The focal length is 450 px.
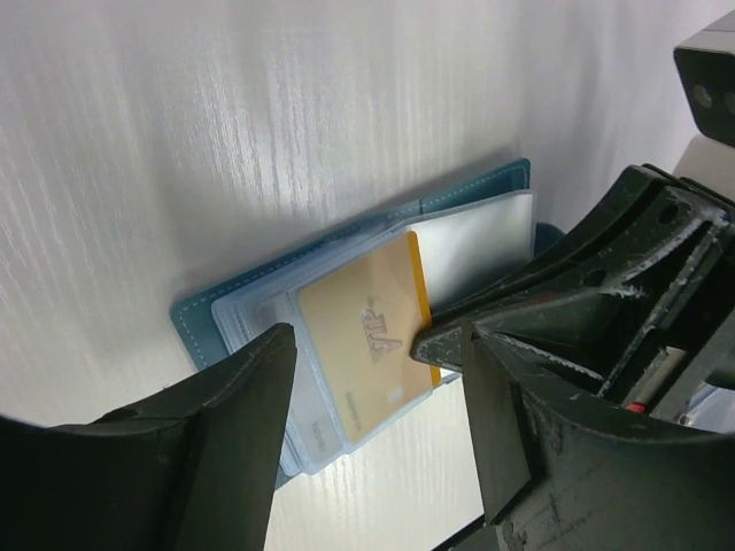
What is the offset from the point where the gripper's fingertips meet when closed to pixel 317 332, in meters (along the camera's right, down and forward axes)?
(-0.022, 0.002, 0.017)

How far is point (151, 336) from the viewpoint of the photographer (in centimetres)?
14.7

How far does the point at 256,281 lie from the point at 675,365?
0.519 feet

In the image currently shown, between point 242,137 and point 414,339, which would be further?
point 414,339

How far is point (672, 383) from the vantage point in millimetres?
168

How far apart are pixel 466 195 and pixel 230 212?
0.324 feet

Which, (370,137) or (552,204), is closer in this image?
(370,137)

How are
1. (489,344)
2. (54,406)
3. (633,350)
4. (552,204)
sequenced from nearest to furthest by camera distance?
(489,344) → (54,406) → (633,350) → (552,204)

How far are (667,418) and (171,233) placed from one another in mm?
196

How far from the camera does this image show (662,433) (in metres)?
0.061

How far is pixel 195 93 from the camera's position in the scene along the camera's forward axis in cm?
12.8

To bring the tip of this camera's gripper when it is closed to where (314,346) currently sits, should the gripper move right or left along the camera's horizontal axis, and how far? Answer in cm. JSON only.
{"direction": "left", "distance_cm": 2.3}

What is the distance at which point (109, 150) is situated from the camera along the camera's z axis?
0.122 m

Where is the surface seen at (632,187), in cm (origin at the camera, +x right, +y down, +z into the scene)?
(10.7, -3.7, 18.4)

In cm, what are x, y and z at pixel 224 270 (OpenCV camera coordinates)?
(-5.0, -0.2, 15.2)

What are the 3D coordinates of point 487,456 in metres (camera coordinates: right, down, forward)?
(0.028, 0.045, 0.111)

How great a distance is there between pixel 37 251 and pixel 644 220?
0.659 feet

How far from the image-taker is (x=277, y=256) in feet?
0.525

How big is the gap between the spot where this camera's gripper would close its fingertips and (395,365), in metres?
0.049

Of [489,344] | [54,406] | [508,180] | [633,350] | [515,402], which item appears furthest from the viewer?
[508,180]

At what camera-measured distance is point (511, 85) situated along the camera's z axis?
0.189 m

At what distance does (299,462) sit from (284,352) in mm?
80

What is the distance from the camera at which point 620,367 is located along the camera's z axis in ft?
0.567

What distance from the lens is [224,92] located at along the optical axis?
13.2 centimetres

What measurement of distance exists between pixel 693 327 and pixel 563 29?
135mm

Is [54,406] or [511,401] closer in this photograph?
[511,401]

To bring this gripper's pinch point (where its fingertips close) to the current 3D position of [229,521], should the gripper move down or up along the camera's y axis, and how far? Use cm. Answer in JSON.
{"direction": "down", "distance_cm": 2.8}
